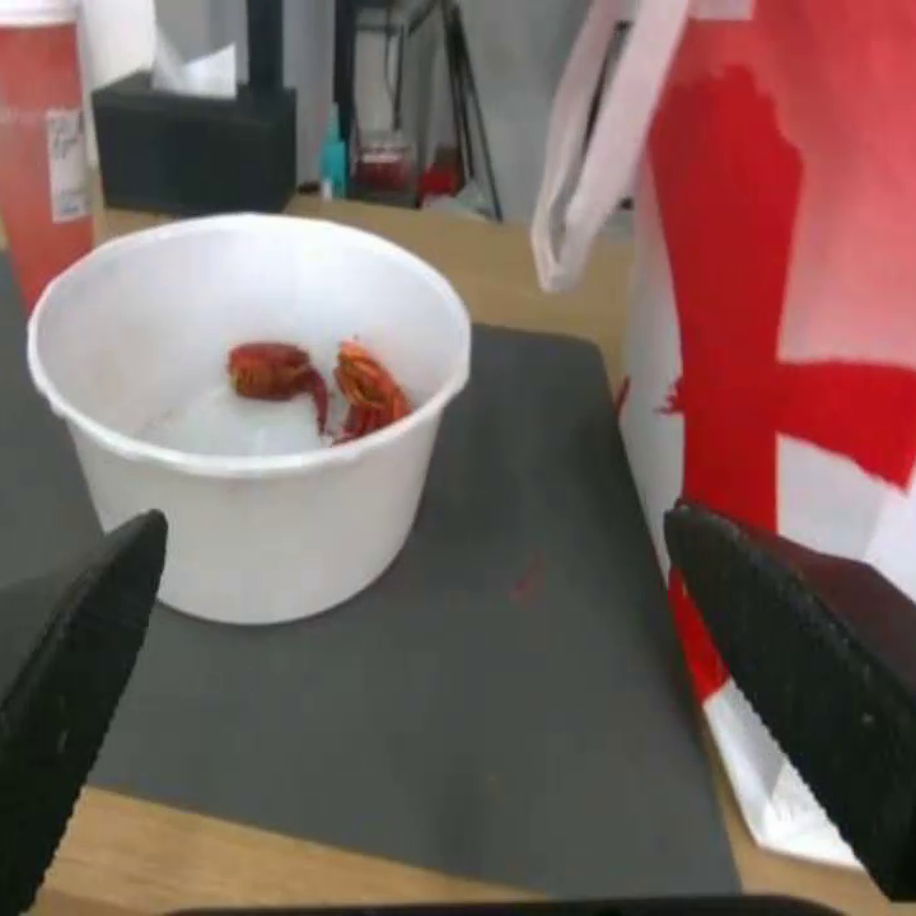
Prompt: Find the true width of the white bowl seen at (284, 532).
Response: 0.208 metres

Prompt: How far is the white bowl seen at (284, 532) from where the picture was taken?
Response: 0.272 metres

